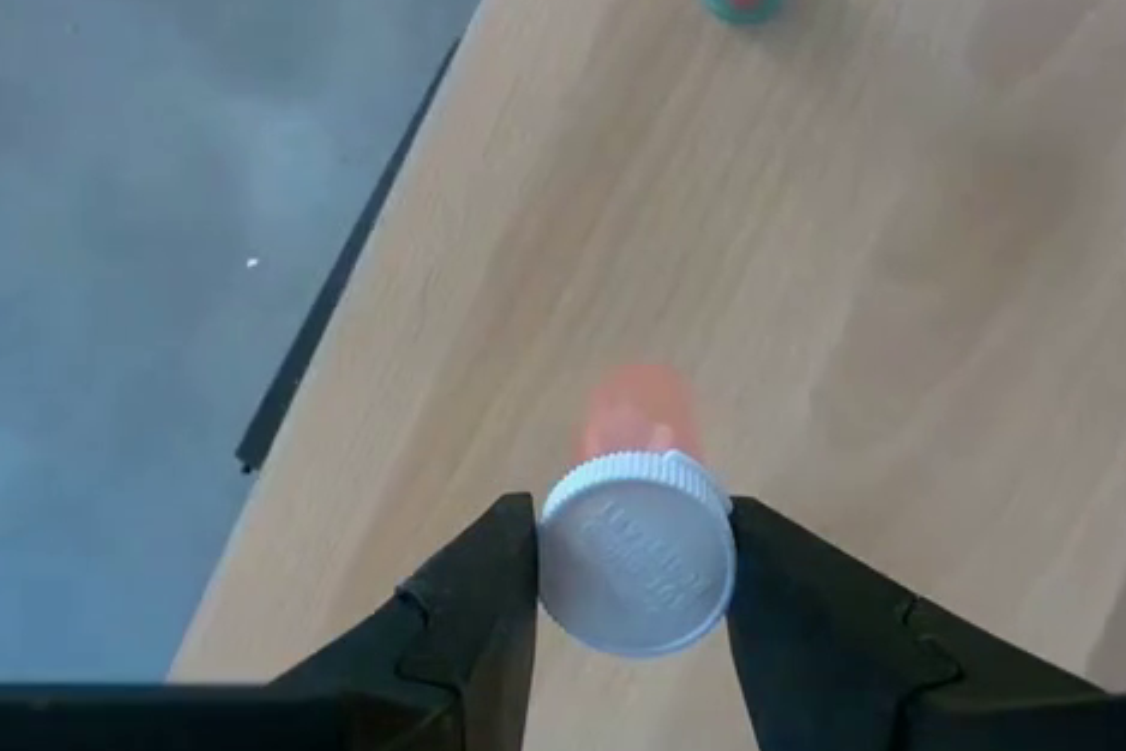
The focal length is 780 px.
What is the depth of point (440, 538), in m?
0.189
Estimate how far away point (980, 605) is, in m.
0.175
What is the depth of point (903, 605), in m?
0.074
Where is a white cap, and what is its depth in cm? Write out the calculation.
Position in the image: (639, 553)
Opposite edges: (638, 452), (638, 656)
Span in pixels = 656 - 452 = 204 px
True span ~ 2.6 cm
Distance from the camera = focal length * true span / span in pixels = 780 * 2.6 / 204 = 9.9 cm
